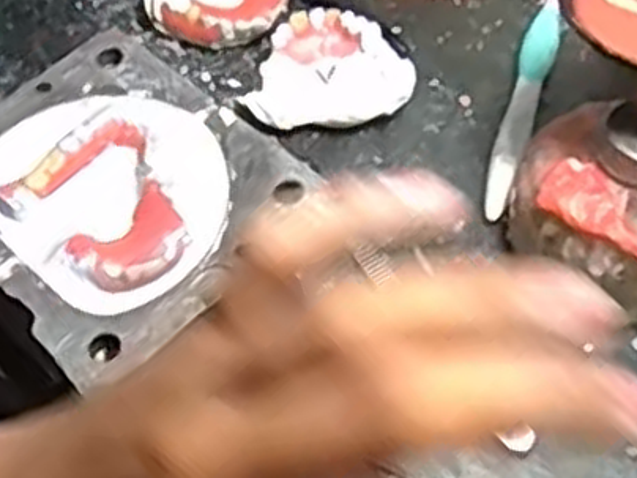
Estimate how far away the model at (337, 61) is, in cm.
45.9
